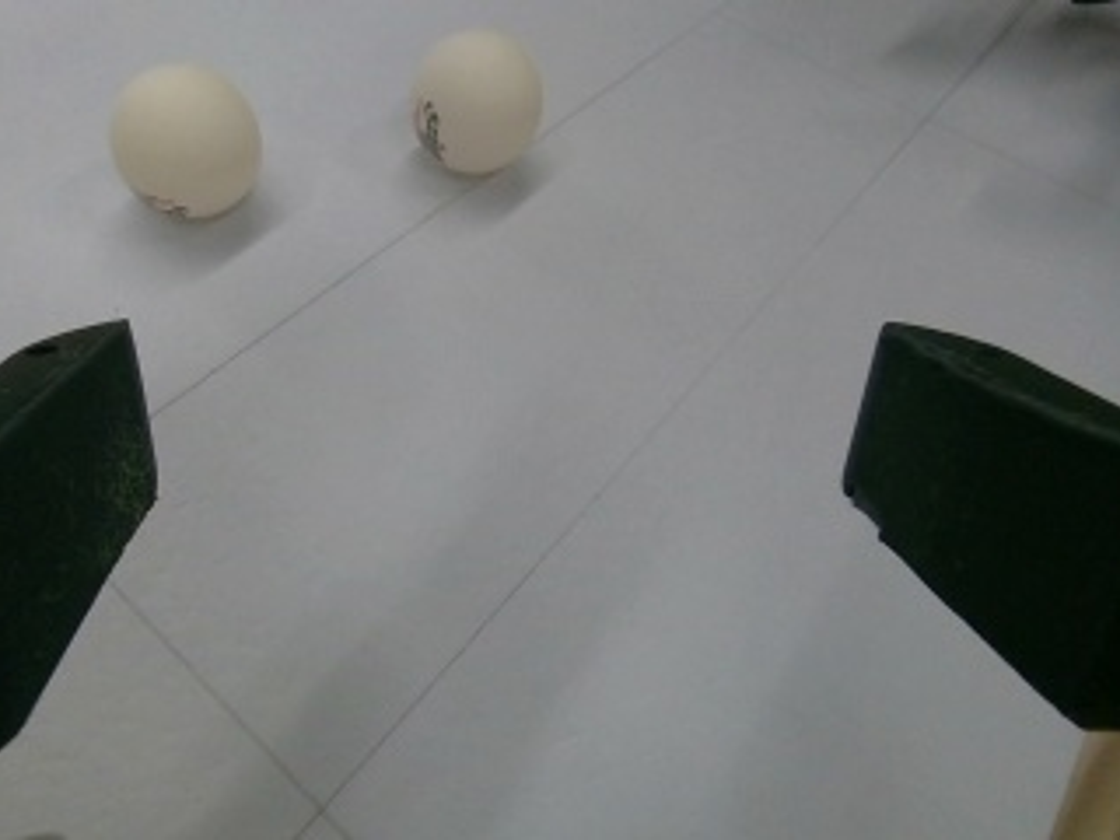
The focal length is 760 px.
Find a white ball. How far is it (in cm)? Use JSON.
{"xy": [187, 131], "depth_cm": 19.4}
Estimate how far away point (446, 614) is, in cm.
16.2
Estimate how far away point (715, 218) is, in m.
0.24
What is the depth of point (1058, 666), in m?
0.07
